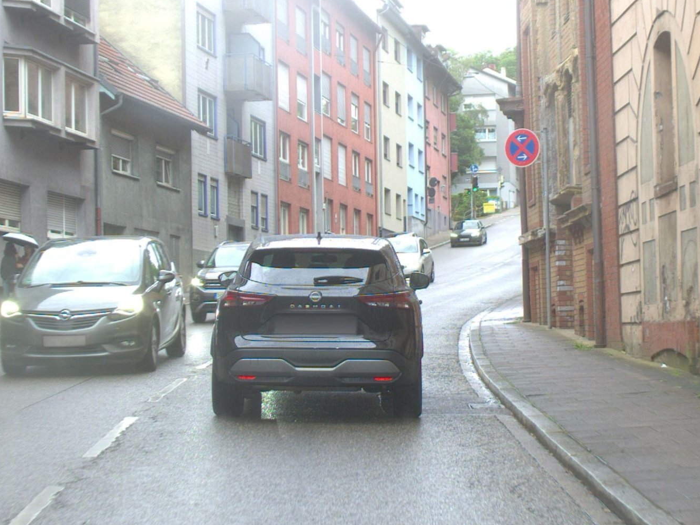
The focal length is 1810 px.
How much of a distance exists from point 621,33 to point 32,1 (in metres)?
21.4

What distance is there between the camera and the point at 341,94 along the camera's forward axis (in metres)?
79.7

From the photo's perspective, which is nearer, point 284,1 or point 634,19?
point 634,19

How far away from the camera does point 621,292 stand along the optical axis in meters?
23.4

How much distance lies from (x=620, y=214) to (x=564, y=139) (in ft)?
17.3

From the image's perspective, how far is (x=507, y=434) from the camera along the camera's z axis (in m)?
14.6

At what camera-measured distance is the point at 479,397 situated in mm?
18044

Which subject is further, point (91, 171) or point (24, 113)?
point (91, 171)

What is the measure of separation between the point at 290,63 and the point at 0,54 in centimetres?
3022

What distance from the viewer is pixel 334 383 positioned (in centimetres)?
1468

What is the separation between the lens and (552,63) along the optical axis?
29.6m

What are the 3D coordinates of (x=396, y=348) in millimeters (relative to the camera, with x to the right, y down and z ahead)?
(373, 691, 14662)

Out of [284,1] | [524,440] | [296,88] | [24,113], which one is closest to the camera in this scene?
[524,440]

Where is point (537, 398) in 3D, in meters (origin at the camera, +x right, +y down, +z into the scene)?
(1.74, 1.25, 16.82)

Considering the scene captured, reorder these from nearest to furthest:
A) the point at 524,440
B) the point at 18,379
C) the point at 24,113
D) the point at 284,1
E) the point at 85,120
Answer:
the point at 524,440 → the point at 18,379 → the point at 24,113 → the point at 85,120 → the point at 284,1

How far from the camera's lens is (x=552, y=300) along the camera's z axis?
1205 inches

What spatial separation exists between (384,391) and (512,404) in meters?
2.79

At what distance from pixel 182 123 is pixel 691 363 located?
120 ft

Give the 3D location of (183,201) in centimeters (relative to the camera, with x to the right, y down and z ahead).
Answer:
(-498, -180, 5419)

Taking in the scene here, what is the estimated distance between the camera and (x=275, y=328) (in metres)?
14.7

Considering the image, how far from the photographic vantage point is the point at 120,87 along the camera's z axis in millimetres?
47789

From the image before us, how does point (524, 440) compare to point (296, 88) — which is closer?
point (524, 440)

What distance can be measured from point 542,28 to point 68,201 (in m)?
18.0
